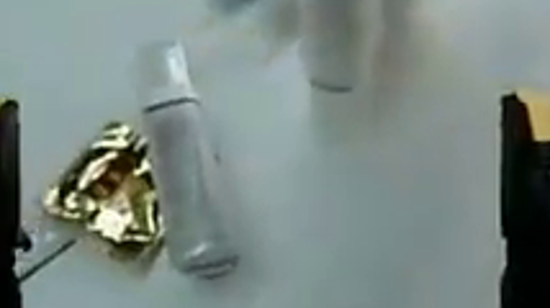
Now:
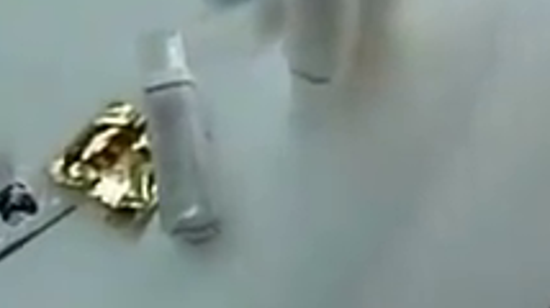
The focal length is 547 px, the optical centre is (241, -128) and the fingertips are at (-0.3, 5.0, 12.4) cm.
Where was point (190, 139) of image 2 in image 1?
[197, 163]
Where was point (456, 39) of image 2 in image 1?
[473, 41]
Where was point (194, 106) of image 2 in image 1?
[199, 125]
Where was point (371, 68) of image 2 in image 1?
[394, 73]
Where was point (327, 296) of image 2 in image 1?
out of view
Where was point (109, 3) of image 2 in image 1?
[102, 14]
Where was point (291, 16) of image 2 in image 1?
[306, 18]
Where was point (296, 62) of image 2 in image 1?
[313, 70]
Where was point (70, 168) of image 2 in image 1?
[66, 198]
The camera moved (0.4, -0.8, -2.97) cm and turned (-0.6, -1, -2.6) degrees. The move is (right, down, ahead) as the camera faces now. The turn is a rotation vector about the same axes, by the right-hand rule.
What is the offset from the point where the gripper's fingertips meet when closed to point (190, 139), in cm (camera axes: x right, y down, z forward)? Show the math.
Same point in image 1: (197, 163)
Lens distortion: too large to triangulate
Depth ≈ 24.0 cm
Right of the camera ≈ -2.5 cm
Down from the camera ≈ 12.9 cm
Offset = (right, down, depth) - fingertips = (-2.5, 12.9, 24.0) - (-0.3, 5.0, 12.4) = (-2.2, 7.9, 11.6) cm
Between the fingers? no
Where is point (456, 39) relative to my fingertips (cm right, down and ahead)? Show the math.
Same point in image 1: (473, 41)
Lens distortion: too large to triangulate
Depth ≈ 30.5 cm
Right of the camera ≈ 13.1 cm
Down from the camera ≈ 10.3 cm
Offset = (right, down, depth) - fingertips = (13.1, 10.3, 30.5) - (-0.3, 5.0, 12.4) = (13.4, 5.3, 18.1) cm
Between the fingers? no
